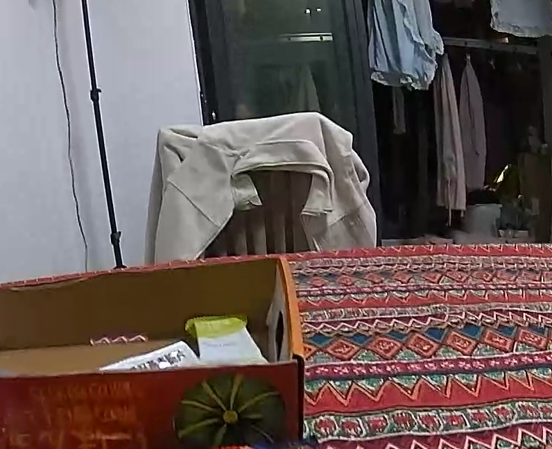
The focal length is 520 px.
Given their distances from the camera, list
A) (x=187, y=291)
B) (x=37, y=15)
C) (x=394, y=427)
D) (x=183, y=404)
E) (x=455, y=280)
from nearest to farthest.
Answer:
(x=183, y=404)
(x=394, y=427)
(x=187, y=291)
(x=455, y=280)
(x=37, y=15)

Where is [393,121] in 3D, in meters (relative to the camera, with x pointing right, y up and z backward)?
(0.752, 0.687, -3.228)

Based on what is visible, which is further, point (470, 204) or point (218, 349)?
point (470, 204)

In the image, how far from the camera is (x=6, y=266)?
4.543 ft

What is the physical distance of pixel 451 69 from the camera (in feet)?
10.334

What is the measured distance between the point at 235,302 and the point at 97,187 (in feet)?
5.188

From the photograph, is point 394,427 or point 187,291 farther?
point 187,291

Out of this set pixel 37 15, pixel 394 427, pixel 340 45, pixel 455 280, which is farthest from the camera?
pixel 340 45

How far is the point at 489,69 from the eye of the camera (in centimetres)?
331.1

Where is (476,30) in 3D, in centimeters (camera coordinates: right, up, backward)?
(126.4, 128.2, -293.8)

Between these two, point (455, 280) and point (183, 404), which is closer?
point (183, 404)

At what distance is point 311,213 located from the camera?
1.282 meters

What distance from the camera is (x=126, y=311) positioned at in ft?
1.545

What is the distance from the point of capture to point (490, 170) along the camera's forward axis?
3.533 meters

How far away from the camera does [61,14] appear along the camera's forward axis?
177.4cm

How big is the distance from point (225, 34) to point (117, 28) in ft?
1.454

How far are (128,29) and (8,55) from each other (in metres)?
0.504

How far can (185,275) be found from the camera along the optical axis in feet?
1.530

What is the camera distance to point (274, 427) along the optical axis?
0.252 meters

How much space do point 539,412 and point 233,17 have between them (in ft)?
6.862

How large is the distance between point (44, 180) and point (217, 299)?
1441 mm

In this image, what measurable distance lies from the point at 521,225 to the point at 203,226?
3.184 m

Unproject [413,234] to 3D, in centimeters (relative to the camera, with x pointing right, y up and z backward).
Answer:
(96.3, -3.6, -355.5)
